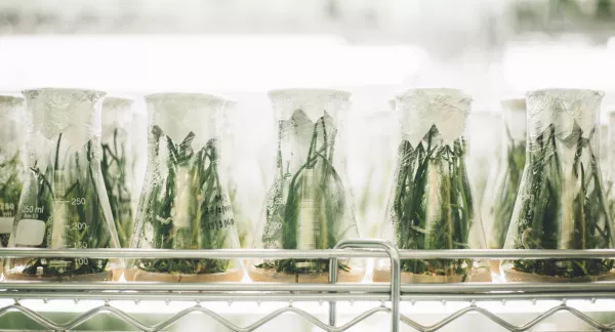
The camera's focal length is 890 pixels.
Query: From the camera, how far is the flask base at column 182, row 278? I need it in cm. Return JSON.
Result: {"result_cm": 62.5}
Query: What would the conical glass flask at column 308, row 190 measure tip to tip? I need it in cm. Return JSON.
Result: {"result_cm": 14.1}
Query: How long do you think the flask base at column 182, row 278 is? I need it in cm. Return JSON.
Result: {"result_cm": 8.4}
